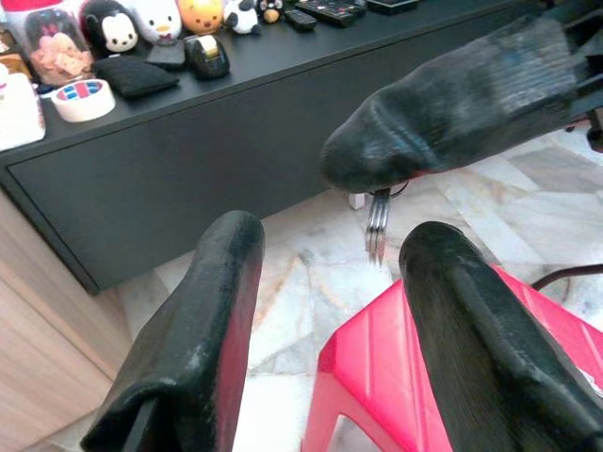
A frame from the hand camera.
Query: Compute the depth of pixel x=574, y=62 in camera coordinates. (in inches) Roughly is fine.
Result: 4
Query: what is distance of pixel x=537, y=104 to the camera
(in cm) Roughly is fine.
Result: 9
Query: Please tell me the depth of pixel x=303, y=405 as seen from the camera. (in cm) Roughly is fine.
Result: 82
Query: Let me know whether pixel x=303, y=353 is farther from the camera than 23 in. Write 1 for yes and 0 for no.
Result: 1
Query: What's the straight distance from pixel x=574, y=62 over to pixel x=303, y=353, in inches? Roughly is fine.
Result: 35
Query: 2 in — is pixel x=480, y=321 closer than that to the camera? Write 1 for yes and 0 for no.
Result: 0
